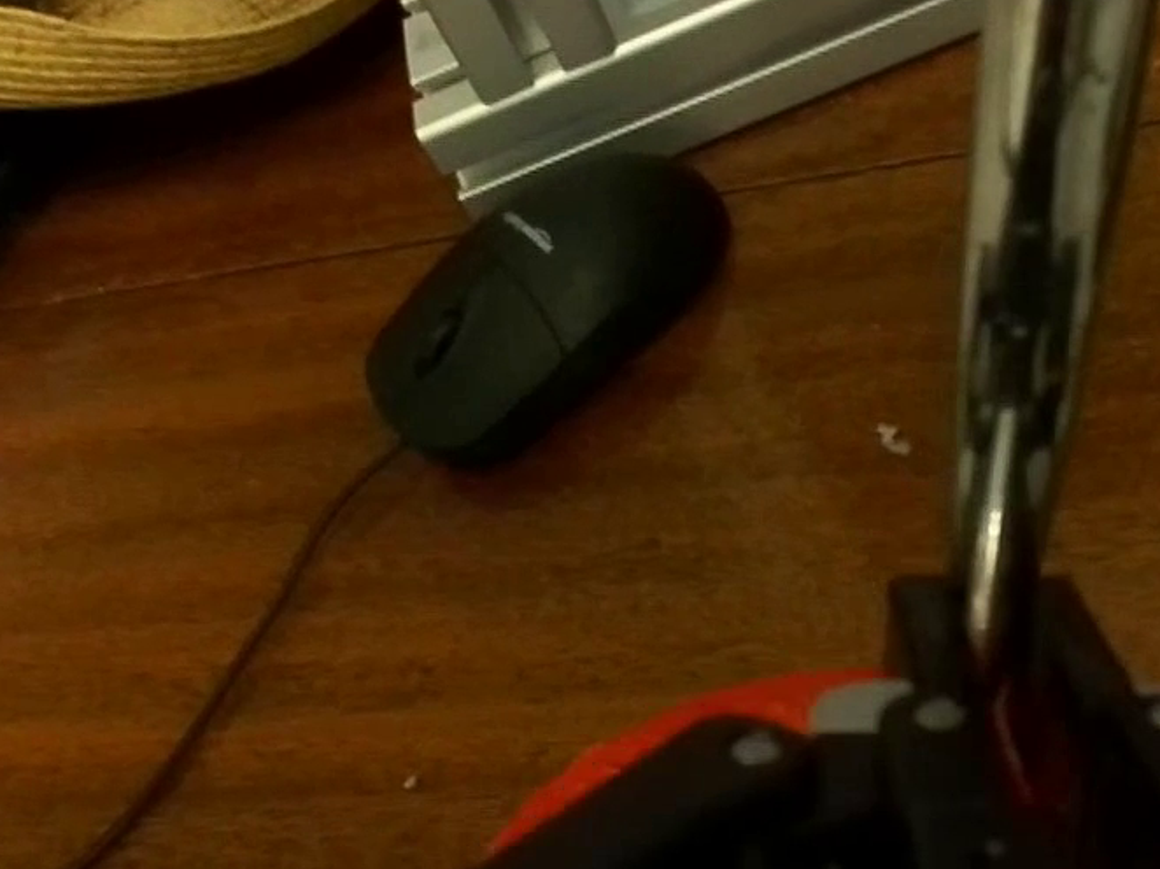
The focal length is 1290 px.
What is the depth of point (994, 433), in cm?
14.2
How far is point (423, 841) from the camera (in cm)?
27.9
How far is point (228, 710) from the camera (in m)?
0.31
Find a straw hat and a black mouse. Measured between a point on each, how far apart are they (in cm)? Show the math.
Straw hat: at (113, 21), depth ≈ 39.5 cm
Black mouse: at (580, 267), depth ≈ 31.7 cm
Offset across the image ≈ 17.9 cm
Depth offset = 39.5 - 31.7 = 7.8 cm
Distance = sqrt(offset across the image^2 + depth offset^2) = sqrt(17.9^2 + 7.8^2) = 19.5 cm
